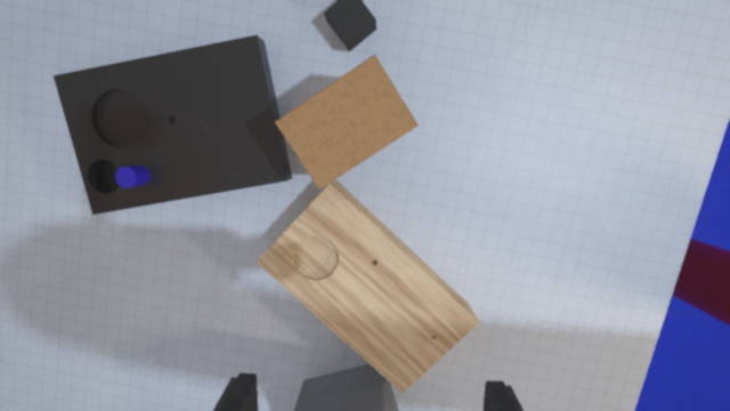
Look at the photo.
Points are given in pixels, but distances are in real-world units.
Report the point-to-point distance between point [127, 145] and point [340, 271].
0.210 m
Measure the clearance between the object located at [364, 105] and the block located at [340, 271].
0.004 m
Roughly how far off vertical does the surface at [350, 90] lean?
90 deg
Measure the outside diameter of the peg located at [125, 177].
0.017 m
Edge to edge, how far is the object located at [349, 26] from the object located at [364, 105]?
0.032 m
